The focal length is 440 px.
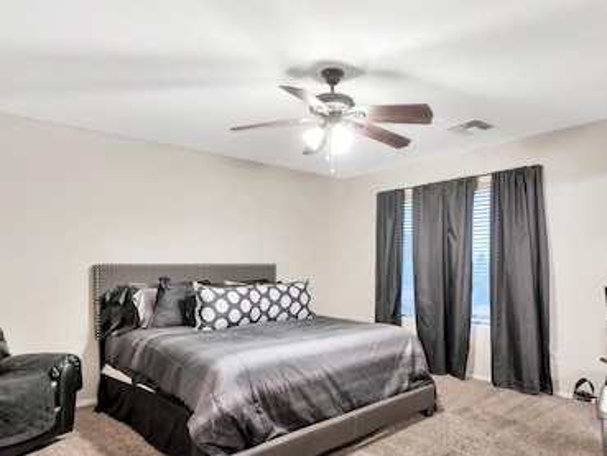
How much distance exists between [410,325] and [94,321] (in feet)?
10.9

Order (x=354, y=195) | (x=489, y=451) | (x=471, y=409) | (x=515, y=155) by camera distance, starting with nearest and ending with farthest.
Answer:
(x=489, y=451)
(x=471, y=409)
(x=515, y=155)
(x=354, y=195)

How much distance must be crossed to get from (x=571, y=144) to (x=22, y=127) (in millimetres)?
4646

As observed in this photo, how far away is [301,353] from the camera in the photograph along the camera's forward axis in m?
2.77

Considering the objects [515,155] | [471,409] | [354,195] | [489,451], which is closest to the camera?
[489,451]

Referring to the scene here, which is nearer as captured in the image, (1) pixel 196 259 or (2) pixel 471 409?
(2) pixel 471 409

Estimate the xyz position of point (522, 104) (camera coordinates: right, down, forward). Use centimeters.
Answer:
(169, -93, 337)

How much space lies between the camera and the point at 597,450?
8.53 ft

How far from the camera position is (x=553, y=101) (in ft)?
10.8

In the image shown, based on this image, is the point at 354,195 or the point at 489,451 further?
the point at 354,195

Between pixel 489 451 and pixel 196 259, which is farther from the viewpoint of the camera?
pixel 196 259

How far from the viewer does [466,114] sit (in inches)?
143

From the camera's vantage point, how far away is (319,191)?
5956 mm

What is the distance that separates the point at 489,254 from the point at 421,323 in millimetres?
1092

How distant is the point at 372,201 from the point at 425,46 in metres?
3.15

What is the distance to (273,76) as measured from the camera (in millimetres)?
3006

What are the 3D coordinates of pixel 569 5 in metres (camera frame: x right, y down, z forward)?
(1.29, -1.06, 2.14)

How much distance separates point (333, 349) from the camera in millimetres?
2923

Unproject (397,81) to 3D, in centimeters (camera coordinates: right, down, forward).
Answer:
(64, -97, 303)

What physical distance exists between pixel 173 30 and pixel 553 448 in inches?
133

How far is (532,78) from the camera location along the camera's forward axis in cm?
292

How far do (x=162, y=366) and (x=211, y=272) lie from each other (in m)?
1.84

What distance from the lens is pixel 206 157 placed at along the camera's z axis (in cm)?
492
